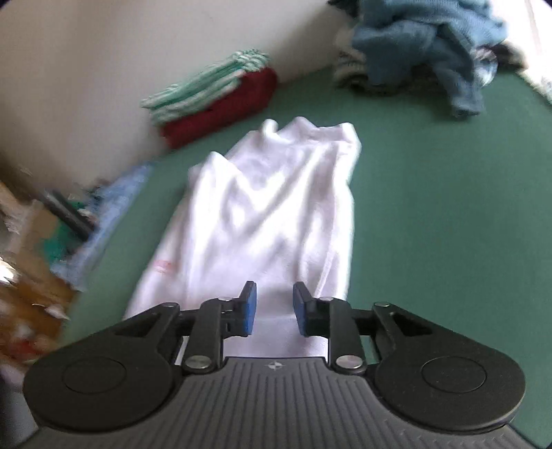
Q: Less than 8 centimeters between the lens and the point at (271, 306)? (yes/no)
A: no
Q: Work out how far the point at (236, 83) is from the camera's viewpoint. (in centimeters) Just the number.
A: 40.1
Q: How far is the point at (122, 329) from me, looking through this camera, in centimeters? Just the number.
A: 6.3
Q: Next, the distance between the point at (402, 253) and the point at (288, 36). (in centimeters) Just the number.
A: 47.7
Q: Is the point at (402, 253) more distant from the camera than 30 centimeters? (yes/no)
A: no
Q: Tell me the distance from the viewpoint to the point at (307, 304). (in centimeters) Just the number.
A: 9.8
